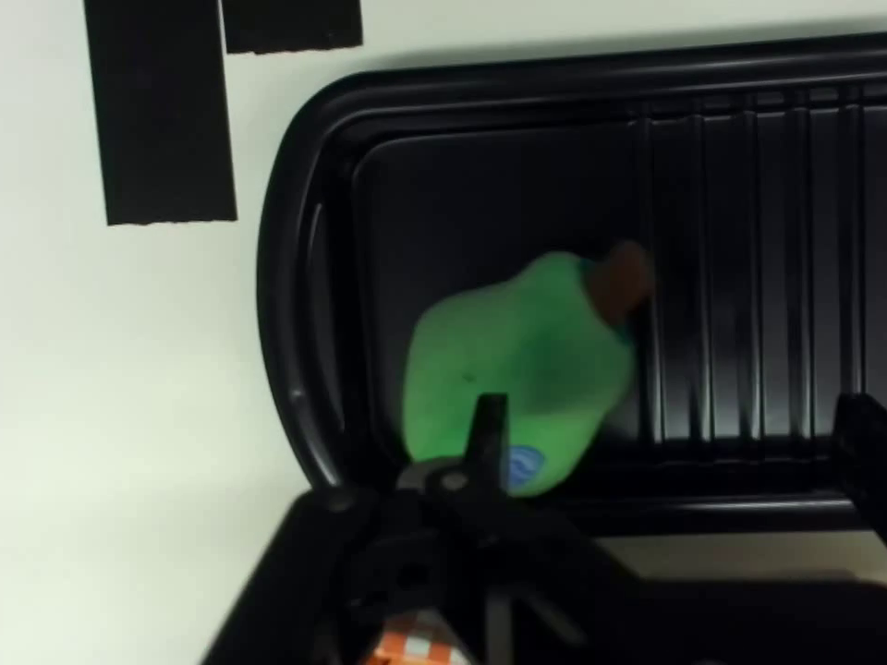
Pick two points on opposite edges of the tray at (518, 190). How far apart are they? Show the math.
Actual size ≈ 15.3 cm
Edges: (654, 50), (692, 533)
Size in the image = √((692 − 654)² + (533 − 50)²) = 484 px
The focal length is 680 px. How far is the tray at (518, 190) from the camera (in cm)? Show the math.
Depth = focal length × actual size / size in the image = 680 × 15.3 / 484 = 21.5 cm
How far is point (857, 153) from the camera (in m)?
0.230
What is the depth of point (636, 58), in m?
0.202
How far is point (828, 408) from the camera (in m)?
0.239
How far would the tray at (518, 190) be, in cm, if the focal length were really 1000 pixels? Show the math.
Depth = focal length × actual size / size in the image = 1000 × 15.3 / 484 = 31.6 cm
